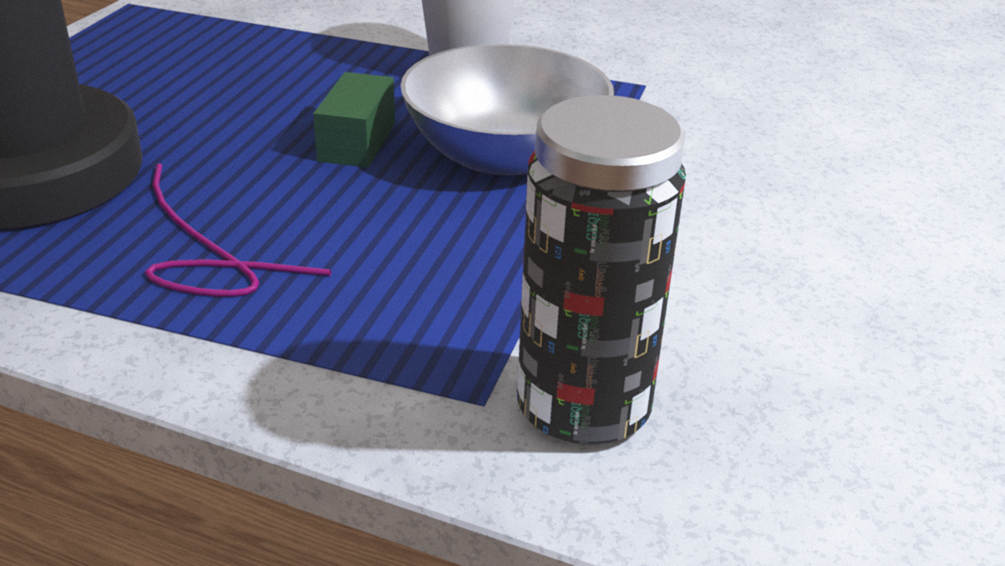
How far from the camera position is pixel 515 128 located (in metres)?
0.76

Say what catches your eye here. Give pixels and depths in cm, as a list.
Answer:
- jar (597, 265): 44.1 cm
- bowl (494, 100): 77.0 cm

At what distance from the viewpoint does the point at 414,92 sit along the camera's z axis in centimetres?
72.5

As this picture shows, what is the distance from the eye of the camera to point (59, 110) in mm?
648

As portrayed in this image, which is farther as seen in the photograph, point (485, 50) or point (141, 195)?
point (485, 50)

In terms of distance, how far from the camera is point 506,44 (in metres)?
0.77

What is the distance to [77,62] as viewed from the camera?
33.07 inches

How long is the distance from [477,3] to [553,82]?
80 millimetres

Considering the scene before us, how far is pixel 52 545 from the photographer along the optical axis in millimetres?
1486

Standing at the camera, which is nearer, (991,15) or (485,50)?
(485,50)

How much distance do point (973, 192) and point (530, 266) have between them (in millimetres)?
396

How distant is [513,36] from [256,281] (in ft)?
1.32

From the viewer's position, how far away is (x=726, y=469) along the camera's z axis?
0.50 m

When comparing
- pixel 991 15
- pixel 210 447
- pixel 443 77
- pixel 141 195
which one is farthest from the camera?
pixel 991 15

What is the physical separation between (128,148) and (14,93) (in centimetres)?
7.6

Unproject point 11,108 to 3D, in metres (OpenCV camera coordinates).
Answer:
(-0.287, -0.102, 0.627)

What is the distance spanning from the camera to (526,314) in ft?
1.58

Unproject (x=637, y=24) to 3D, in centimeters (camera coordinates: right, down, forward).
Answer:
(11.9, -22.8, 94.5)
